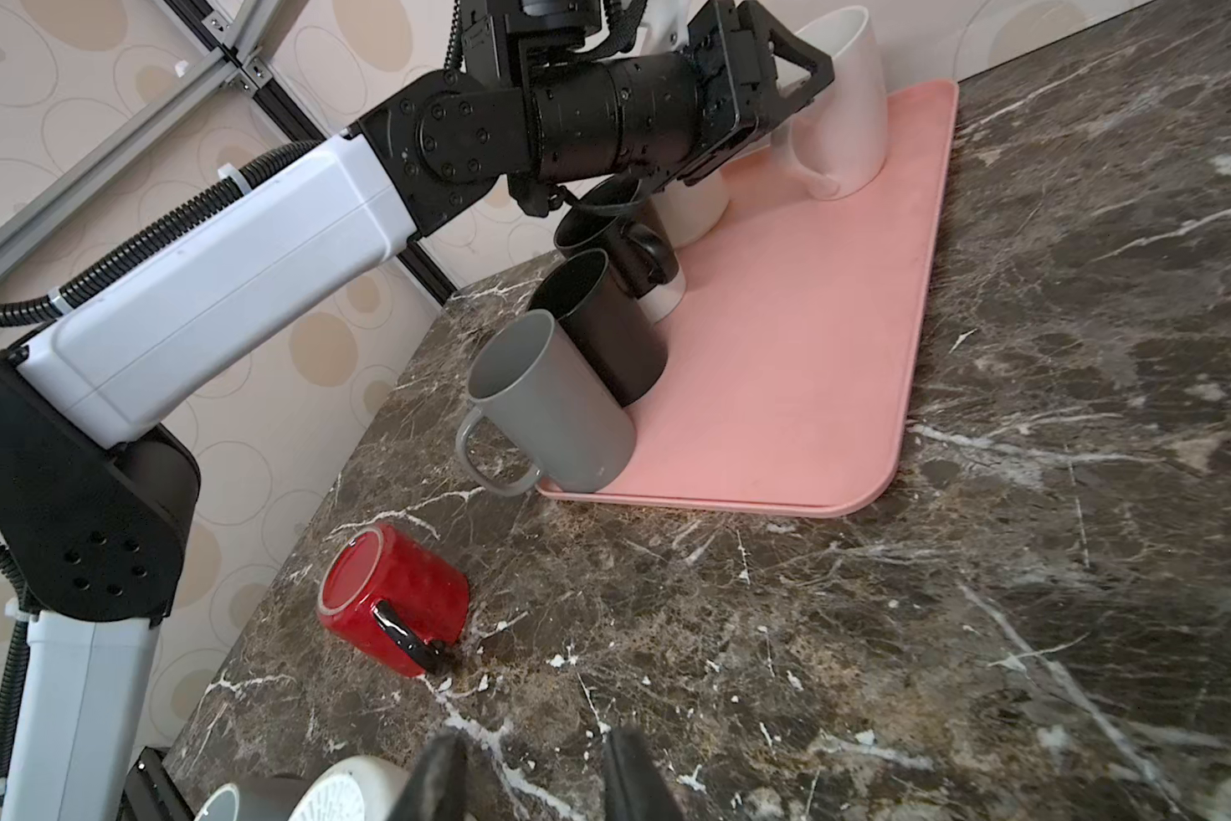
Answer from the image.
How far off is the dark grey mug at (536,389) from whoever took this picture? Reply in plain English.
Around 36.9 centimetres.
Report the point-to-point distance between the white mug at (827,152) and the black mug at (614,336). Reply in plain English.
20.3 centimetres or so.
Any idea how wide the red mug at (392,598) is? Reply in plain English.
11.2 centimetres or so.
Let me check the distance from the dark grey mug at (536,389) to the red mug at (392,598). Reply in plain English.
It's about 17.4 centimetres.
